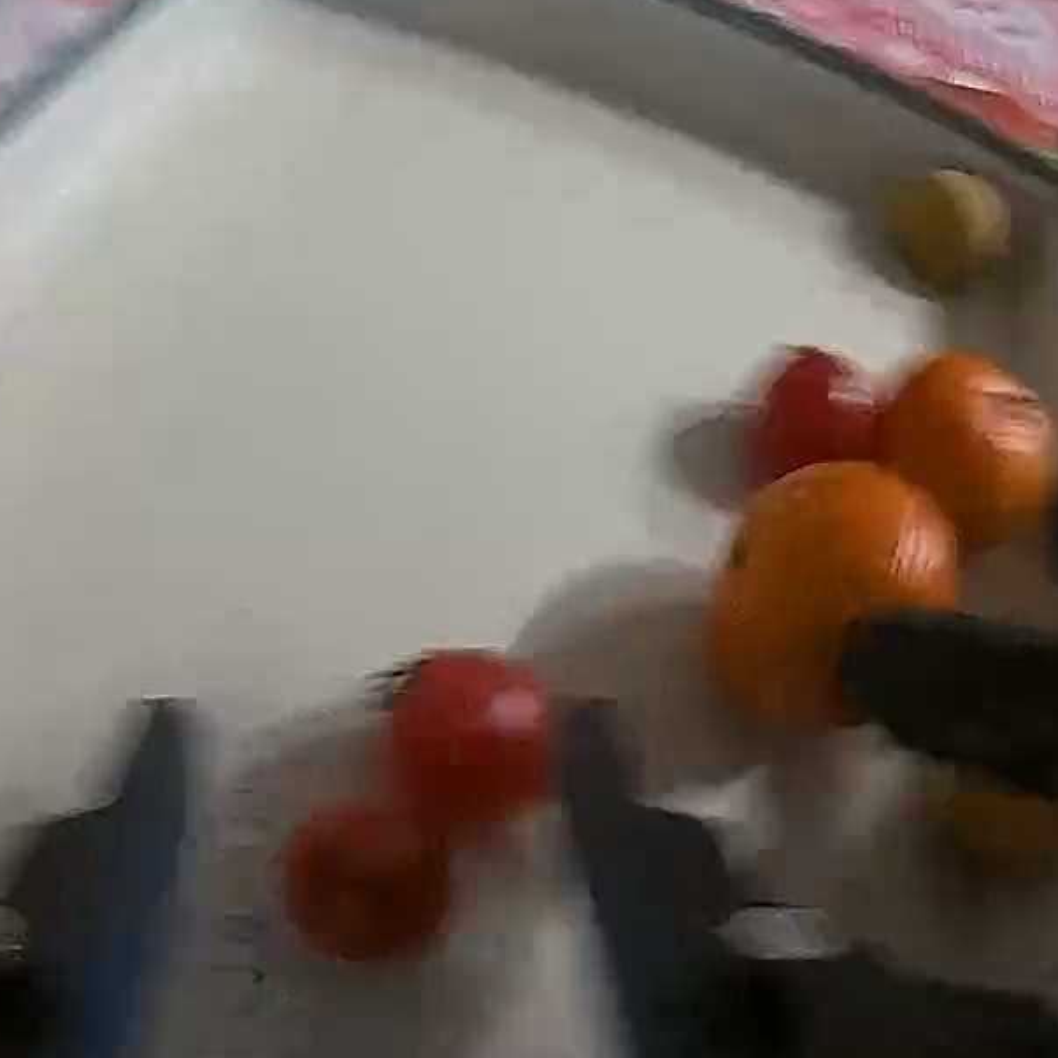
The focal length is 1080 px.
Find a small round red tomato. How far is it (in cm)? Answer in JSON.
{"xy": [369, 876], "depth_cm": 11.9}
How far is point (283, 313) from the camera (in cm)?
19.3
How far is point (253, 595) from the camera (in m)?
0.16
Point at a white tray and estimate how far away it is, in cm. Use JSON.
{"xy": [350, 314], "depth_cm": 19.5}
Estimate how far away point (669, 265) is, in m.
0.22
